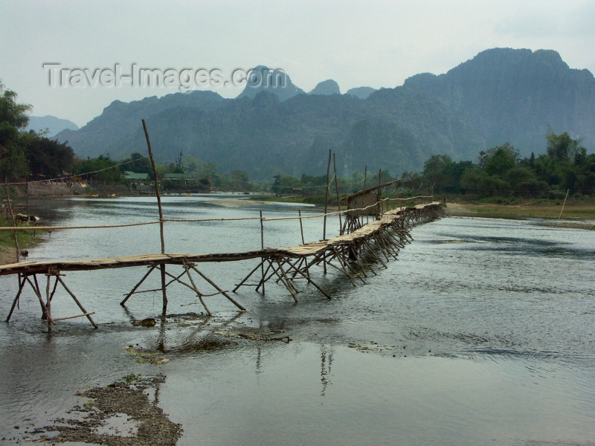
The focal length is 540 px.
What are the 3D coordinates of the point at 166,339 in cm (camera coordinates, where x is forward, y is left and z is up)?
(953, 231, -205)

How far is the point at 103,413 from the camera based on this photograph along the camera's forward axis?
6.38 metres

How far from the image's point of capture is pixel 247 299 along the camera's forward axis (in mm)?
13242

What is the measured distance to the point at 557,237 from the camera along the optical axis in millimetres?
30281

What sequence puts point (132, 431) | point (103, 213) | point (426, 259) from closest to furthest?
1. point (132, 431)
2. point (426, 259)
3. point (103, 213)

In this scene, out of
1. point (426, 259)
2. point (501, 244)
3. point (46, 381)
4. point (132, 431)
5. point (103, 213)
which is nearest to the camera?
point (132, 431)

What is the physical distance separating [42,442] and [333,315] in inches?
277

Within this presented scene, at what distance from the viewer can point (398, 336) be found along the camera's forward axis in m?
10.3

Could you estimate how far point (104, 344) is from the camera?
915 centimetres

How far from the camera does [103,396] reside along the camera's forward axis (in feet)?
22.6

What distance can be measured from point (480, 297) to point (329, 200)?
166 ft

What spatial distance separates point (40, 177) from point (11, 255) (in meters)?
55.5

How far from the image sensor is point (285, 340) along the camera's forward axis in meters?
9.70

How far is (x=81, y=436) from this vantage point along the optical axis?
19.1ft

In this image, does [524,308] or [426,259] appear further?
[426,259]

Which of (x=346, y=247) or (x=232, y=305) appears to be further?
(x=346, y=247)

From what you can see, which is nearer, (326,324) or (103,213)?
(326,324)

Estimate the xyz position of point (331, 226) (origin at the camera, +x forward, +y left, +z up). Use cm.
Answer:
(3828, -240, -24)

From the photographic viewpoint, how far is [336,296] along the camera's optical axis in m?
14.0

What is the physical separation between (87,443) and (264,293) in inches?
328

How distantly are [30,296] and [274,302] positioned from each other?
5761 mm

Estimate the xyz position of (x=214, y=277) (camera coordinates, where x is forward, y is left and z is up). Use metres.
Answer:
(16.30, 2.50, -1.65)

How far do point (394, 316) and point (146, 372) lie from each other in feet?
19.3
